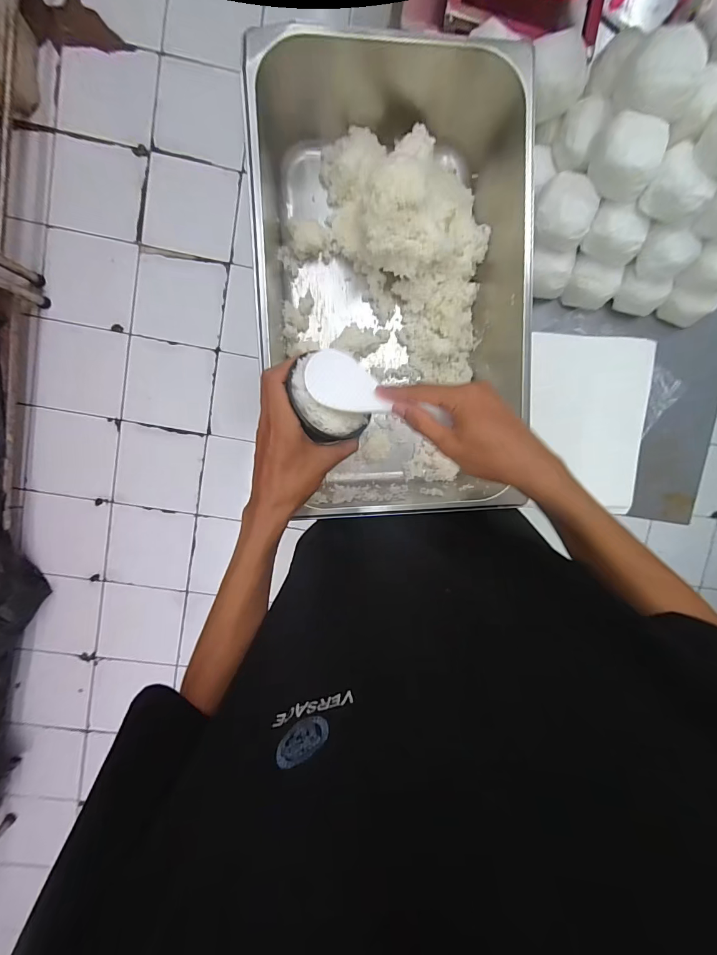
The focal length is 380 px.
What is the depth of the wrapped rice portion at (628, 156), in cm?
46.8
